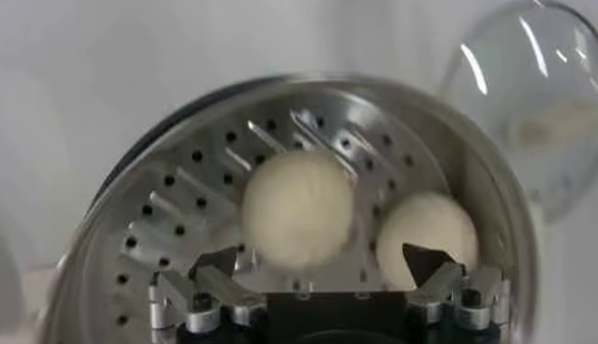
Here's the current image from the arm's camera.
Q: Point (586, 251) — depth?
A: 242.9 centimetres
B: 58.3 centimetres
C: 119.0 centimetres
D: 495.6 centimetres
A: B
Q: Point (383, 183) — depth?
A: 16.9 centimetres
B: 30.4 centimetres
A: B
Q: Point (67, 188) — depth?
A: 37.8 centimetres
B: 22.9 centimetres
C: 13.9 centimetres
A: A
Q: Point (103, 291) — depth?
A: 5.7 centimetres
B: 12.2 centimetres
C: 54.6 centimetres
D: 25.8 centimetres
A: D
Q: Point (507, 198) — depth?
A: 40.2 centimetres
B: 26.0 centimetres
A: B
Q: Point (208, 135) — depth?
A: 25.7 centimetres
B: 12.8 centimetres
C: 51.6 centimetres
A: A
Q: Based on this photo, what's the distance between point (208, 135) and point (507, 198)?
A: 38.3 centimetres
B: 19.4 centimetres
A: B
